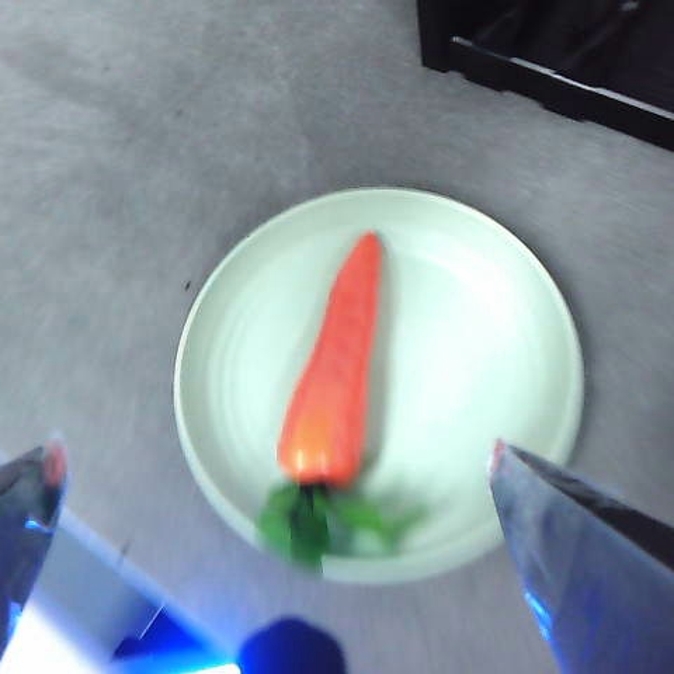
If this photo were cut into a left photo and a right photo, which one, left or right, would the pale sage-green round plate at pixel 476,357 mostly fit into?
right
If you counted objects on each side of the photo's vertical midline, which side's count, right or left, would include the pale sage-green round plate at pixel 476,357?
right
